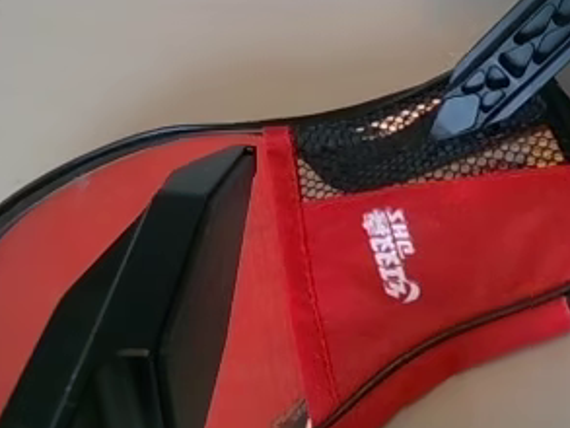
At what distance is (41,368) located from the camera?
0.084 metres

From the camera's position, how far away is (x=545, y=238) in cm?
26.3

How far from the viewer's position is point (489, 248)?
266 mm

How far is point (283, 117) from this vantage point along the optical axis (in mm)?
362

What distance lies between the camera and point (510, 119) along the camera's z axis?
0.972 ft

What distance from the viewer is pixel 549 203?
269 millimetres

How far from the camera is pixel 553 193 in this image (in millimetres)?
270

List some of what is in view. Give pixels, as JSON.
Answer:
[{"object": "ping-pong paddle", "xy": [59, 285]}]
